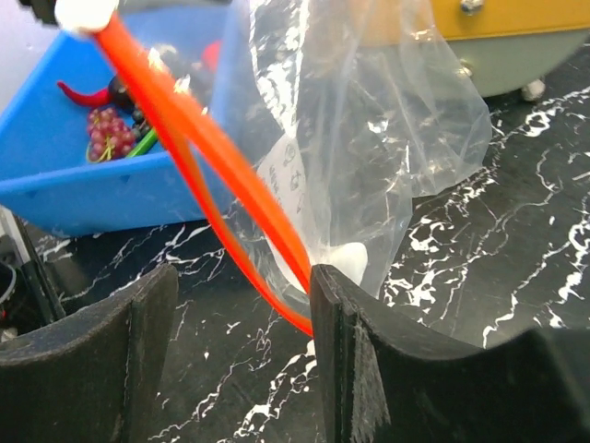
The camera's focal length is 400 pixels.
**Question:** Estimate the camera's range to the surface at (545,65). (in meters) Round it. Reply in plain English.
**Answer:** The camera is separated from the surface at (545,65) by 0.42 m.

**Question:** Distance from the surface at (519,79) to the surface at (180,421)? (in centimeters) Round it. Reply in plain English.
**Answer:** Measured in 3D, the distance from the surface at (180,421) to the surface at (519,79) is 48 cm.

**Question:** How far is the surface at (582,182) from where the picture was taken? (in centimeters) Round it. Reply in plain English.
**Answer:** In this image, the depth of the surface at (582,182) is roughly 40 cm.

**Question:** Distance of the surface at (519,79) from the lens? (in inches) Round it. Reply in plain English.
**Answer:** The z-distance from the camera to the surface at (519,79) is 17 in.

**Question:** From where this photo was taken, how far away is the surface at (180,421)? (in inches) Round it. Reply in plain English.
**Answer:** Seen from the camera, the surface at (180,421) lies at a depth of 13 in.

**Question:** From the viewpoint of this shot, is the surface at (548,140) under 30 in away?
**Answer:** yes

